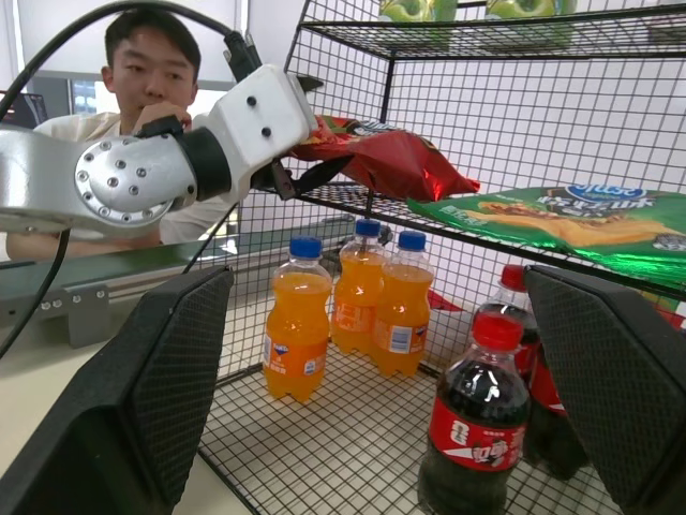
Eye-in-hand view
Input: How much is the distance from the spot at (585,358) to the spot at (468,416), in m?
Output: Just about 0.224 m.
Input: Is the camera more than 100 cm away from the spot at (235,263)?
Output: no
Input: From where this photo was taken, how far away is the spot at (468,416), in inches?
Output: Somewhere near 11.0 in.
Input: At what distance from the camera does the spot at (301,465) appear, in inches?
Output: Depth: 12.9 in.
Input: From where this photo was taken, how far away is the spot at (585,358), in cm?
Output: 7.7 cm from the camera.
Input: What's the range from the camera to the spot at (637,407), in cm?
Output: The spot at (637,407) sits about 6.5 cm away.
